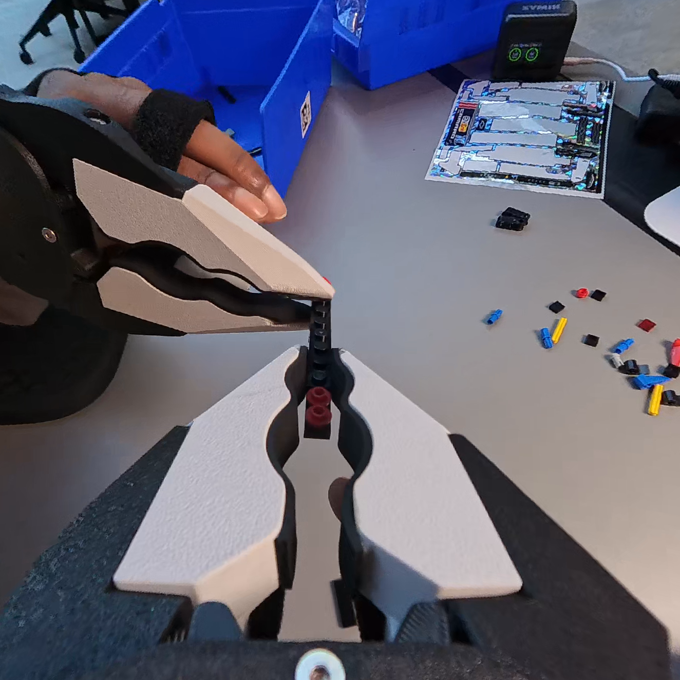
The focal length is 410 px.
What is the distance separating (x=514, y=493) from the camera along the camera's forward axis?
78 millimetres

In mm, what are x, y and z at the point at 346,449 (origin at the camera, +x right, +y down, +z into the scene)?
(2, 30, 108)

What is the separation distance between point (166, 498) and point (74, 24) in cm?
341.0

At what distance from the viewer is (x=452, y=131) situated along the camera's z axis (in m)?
0.489

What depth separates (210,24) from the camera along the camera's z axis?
0.555m

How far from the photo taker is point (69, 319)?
0.339 metres

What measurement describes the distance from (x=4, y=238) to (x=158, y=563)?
17.2cm

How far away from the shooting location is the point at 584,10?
2.296m

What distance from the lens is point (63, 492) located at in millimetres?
267

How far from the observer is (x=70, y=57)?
2.559 metres

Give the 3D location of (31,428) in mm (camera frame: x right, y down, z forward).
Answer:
(-237, 70, 301)

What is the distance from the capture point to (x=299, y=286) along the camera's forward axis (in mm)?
161

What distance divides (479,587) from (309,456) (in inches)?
8.65

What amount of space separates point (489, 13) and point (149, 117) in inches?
21.09

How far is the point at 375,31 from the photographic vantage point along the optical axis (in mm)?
505

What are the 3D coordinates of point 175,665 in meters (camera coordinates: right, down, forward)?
(-0.020, 0.040, 0.045)
